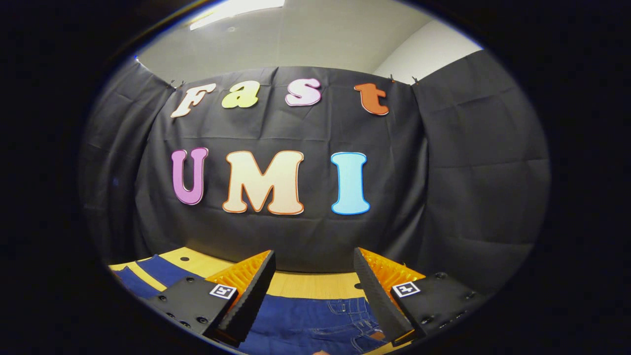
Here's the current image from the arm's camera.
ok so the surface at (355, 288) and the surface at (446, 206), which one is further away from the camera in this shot The surface at (446, 206)
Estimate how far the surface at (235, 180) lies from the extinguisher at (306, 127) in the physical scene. No extinguisher in this image
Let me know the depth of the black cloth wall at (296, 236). 59.6 cm
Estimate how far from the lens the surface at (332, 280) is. 54.0 cm
